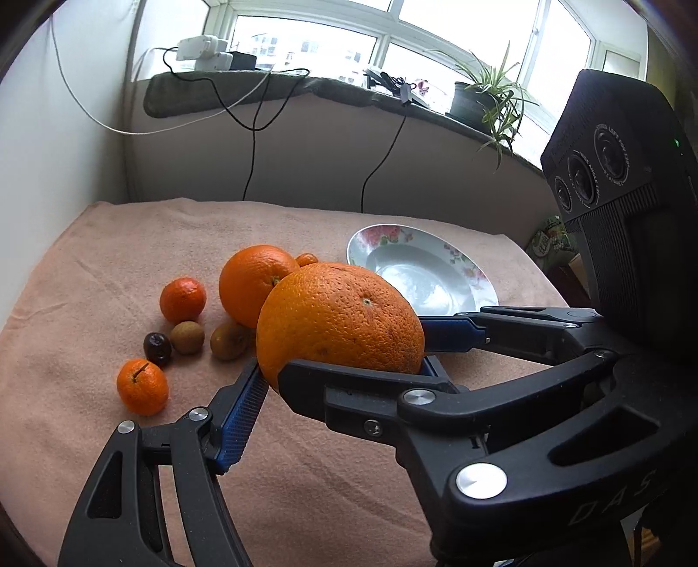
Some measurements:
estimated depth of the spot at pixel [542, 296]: 37.2 cm.
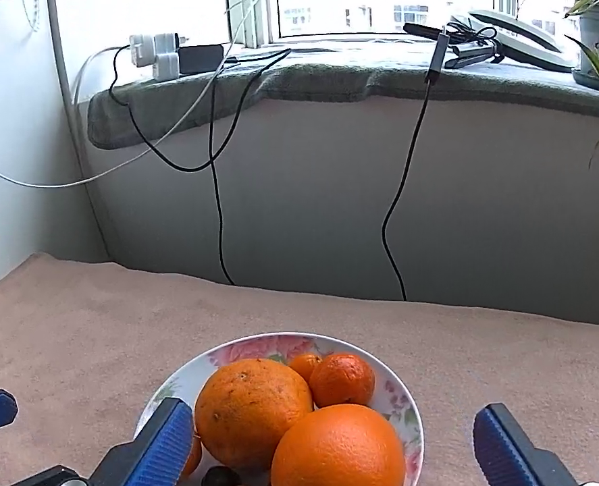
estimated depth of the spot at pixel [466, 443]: 23.1 cm.
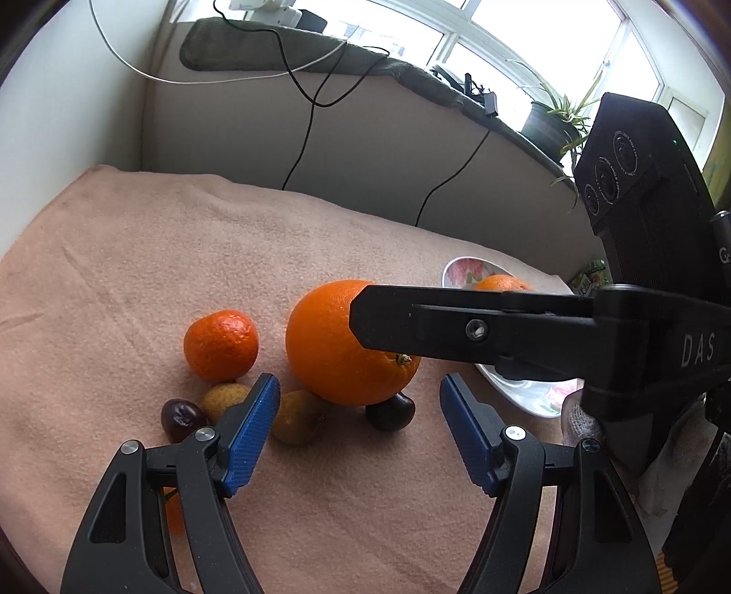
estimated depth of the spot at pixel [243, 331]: 12.6 cm.
